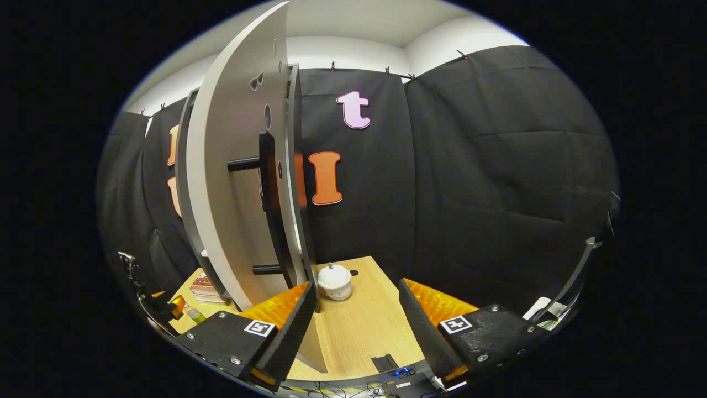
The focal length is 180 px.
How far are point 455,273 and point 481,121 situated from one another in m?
0.443

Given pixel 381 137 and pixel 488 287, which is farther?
pixel 381 137

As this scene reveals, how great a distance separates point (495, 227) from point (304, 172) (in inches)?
19.18

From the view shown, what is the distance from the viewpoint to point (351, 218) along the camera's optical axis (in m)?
0.498

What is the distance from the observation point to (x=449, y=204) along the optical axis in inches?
16.48

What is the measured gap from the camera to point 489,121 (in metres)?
0.257

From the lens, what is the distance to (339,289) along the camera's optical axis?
27.5cm

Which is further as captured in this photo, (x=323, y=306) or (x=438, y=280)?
(x=438, y=280)

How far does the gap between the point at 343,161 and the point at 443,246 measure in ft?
1.283

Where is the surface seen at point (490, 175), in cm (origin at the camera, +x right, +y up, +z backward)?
(29.2, 6.8, -29.4)

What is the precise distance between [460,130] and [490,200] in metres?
0.204

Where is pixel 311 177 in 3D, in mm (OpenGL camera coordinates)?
(-113, 76, -451)

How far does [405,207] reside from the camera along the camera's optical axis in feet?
1.738

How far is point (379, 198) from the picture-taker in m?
0.507

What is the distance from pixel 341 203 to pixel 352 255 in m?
0.185

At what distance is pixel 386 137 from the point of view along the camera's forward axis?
0.480 m

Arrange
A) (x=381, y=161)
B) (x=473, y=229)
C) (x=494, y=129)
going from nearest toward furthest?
(x=494, y=129) → (x=473, y=229) → (x=381, y=161)

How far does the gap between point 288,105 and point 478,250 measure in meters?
0.491

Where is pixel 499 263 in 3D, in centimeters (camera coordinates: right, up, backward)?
(32.5, -15.5, -27.5)

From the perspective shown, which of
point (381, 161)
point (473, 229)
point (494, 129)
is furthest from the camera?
point (381, 161)

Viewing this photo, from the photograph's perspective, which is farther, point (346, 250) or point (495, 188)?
point (346, 250)

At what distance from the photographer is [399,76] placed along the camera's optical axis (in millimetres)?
453

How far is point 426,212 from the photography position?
499mm
